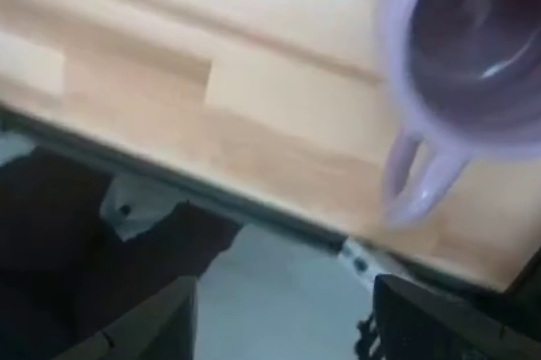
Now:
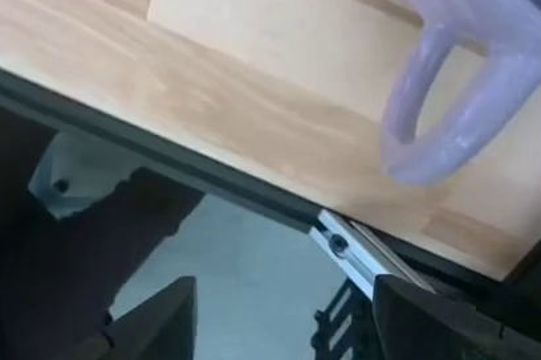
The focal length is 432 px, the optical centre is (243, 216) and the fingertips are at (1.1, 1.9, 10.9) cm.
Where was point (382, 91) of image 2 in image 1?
[385, 148]
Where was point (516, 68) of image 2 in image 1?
[441, 162]
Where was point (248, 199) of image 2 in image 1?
[285, 230]
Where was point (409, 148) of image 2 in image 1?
[396, 201]
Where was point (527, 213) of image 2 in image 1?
[520, 236]
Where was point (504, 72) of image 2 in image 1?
[435, 163]
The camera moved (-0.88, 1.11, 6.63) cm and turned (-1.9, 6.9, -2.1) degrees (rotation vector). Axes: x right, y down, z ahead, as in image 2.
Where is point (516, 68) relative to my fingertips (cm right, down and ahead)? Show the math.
In image 1: (441, 162)
Lens distortion: small
With the camera's turn undone = (441, 162) rotated by (1.9, -6.9, 2.1) degrees = (384, 156)
Parallax in x = 384 − 516 = -132 px
Pixels from centre = 384 − 243 = 141 px
Depth = (focal length × move right − pixels from centre × move ahead) ÷ parallax = (432 × (-0.88) − 141 × 6.63) ÷ (-132) = (-380.16 − 934.83) ÷ (-132) = -1314.99 ÷ (-132) = 10.0 cm
Right of the camera = (x − centre x) × depth ÷ focal length = (516 − 243) × 10.0 ÷ 432 = 6.3 cm
Down from the camera = (y − centre y) × depth ÷ focal length = (68 − 216) × 10.0 ÷ 432 = -3.4 cm
Offset = (right, down, depth) − fingertips = (6.3, -3.4, 10.0) − (1.1, 1.9, 10.9) = (5.2, -5.3, -0.9) cm
Between the fingers? no
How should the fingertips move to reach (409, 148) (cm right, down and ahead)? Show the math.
In image 1: (396, 201)
Lens distortion: small
With the camera's turn undone = (396, 201) rotated by (1.9, -6.9, 2.1) degrees = (340, 192)
Parallax in x = 340 − 409 = -69 px
Pixels from centre = 340 − 243 = 97 px
Depth = (focal length × move right − pixels from centre × move ahead) ÷ parallax = (432 × (-0.88) − 97 × 6.63) ÷ (-69) = (-380.16 − 643.11) ÷ (-69) = -1023.27 ÷ (-69) = 14.8 cm
Right of the camera = (x − centre x) × depth ÷ focal length = (409 − 243) × 14.8 ÷ 432 = 5.7 cm
Down from the camera = (y − centre y) × depth ÷ focal length = (148 − 216) × 14.8 ÷ 432 = -2.3 cm
Offset = (right, down, depth) − fingertips = (5.7, -2.3, 14.8) − (1.1, 1.9, 10.9) = (4.6, -4.2, 3.9) cm
Between the fingers? no
